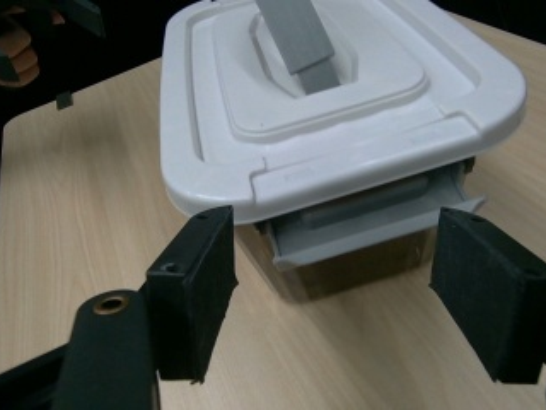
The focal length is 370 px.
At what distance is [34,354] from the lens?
0.277 meters

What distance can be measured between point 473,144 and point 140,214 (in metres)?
0.294

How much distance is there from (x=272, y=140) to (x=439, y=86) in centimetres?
8.5

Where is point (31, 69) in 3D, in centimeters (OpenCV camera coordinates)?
(-24.6, -13.9, 39.4)

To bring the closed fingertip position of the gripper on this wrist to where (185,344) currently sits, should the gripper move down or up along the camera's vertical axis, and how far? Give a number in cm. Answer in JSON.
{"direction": "down", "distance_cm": 2.0}

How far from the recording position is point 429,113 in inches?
6.09

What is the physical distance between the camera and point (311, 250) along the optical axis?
0.485 ft

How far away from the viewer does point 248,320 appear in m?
0.256

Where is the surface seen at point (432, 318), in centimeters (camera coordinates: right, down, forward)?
(10.0, 7.1, 22.6)

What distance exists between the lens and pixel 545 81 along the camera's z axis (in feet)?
1.157

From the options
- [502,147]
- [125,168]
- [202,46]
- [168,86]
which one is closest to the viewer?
[168,86]

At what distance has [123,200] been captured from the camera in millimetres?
373

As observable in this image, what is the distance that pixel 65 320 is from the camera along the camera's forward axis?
0.292 meters

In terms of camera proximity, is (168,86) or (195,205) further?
(168,86)

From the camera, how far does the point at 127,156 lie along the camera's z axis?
42.3 centimetres

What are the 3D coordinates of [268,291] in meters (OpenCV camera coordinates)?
(-0.003, 0.062, 0.268)

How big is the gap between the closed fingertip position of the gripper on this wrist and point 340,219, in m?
0.049

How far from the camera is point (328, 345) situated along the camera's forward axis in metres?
0.231

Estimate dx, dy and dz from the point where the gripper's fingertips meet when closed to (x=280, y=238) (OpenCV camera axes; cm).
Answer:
(-1.3, 0.8, 5.1)

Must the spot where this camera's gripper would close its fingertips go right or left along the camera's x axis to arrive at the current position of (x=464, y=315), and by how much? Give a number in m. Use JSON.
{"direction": "right", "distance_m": 0.029}

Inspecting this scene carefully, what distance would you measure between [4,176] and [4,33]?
0.545 ft

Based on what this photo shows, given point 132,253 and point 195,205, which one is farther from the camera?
point 132,253

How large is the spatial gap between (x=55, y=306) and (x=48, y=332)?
22 millimetres

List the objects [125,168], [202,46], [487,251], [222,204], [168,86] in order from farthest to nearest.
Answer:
[125,168] → [202,46] → [168,86] → [222,204] → [487,251]

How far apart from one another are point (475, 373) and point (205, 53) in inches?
10.06

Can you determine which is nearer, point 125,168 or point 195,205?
point 195,205

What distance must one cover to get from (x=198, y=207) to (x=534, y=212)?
0.246m
